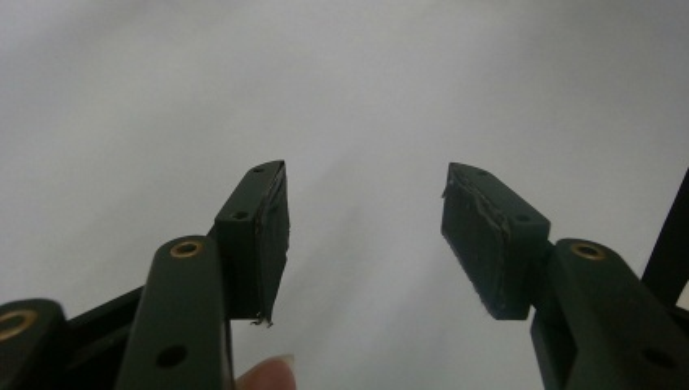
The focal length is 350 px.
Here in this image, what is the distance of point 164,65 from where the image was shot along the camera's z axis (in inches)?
7.21

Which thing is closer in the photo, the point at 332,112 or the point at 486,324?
the point at 486,324

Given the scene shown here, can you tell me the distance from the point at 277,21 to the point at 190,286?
18.5 centimetres

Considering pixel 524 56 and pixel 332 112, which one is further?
pixel 524 56

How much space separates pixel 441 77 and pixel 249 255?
6.83 inches

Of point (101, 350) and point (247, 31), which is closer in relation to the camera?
point (101, 350)

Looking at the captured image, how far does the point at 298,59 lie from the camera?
19.8 centimetres

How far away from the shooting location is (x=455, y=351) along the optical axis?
147 mm

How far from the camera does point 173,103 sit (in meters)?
0.175

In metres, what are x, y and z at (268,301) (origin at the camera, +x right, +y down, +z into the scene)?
(-0.018, 0.026, 0.086)

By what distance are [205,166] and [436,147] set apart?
0.117m

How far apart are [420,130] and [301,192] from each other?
0.243 ft

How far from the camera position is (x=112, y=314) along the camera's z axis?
0.070 m

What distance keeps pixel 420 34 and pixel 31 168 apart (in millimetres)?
215

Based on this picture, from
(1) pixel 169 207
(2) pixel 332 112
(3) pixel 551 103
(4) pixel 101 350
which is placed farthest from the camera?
(3) pixel 551 103

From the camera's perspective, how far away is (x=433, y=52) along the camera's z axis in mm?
214

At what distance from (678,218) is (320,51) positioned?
0.225m

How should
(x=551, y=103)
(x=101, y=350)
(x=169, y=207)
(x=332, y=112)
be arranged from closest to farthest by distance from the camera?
(x=101, y=350)
(x=169, y=207)
(x=332, y=112)
(x=551, y=103)

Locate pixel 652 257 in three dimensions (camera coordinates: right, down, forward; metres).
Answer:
(0.160, 0.033, 0.181)

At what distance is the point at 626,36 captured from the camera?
24.9 cm

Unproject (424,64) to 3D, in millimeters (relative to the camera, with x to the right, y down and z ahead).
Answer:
(49, -78, 210)

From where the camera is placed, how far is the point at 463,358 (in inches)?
5.77

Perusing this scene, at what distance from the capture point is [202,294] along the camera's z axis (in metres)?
0.062
